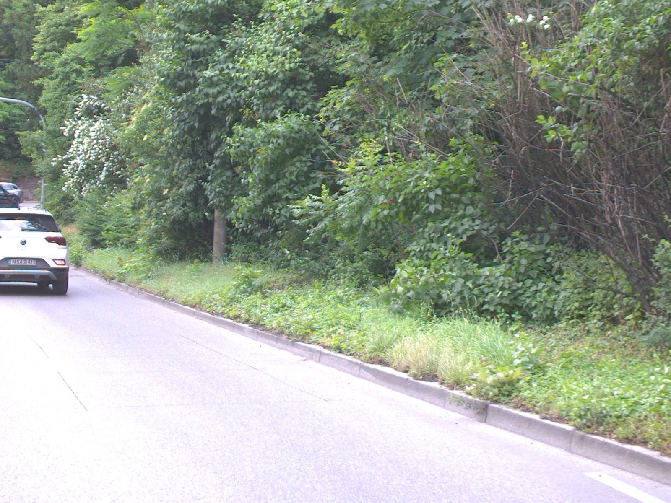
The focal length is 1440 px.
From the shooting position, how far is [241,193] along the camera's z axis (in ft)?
82.0

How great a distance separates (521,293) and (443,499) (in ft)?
23.1

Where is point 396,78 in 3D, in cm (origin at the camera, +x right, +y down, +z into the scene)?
(80, -228, 1906)

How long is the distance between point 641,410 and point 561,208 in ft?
15.0

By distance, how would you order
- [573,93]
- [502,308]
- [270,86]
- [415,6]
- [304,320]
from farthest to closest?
[270,86]
[415,6]
[304,320]
[502,308]
[573,93]

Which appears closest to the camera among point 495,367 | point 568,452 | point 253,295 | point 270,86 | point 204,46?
point 568,452

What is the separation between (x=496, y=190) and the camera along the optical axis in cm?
1585

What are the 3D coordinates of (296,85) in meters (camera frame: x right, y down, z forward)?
(-0.59, -2.50, 21.67)

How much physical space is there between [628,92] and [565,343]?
2.53 metres

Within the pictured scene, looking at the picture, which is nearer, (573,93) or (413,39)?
(573,93)

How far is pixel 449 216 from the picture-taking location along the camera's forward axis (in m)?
16.0

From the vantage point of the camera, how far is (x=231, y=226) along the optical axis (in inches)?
1060

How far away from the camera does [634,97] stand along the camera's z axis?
13237 mm

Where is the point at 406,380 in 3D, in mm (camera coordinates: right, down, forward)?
(623, 1127, 12635)

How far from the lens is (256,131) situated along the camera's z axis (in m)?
21.5

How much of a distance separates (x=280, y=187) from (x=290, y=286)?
67.4 inches

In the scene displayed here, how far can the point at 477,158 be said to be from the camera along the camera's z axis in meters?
16.8

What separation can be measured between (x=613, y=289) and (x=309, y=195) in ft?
25.1

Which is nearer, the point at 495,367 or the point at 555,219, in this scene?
the point at 495,367

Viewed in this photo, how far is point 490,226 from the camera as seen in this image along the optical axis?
15660 mm

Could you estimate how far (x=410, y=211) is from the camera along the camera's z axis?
16.4m

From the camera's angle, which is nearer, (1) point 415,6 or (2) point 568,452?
(2) point 568,452

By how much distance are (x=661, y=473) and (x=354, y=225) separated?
1012cm
